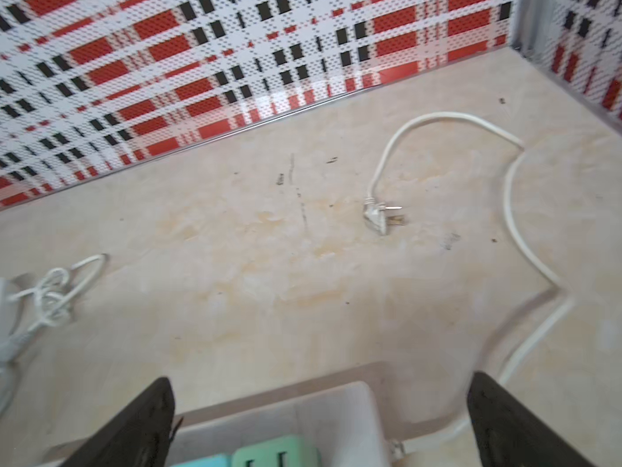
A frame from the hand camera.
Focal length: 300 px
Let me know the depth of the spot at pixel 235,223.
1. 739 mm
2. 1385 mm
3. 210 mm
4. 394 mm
4.
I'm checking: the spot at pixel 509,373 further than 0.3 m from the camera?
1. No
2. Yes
1.
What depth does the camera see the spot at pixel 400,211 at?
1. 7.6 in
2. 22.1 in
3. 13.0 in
3.
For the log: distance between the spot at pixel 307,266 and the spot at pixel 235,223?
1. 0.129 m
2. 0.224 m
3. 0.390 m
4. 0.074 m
1.
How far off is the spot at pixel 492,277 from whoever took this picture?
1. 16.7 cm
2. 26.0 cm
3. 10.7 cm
2.
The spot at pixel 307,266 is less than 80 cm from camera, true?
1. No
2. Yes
2.
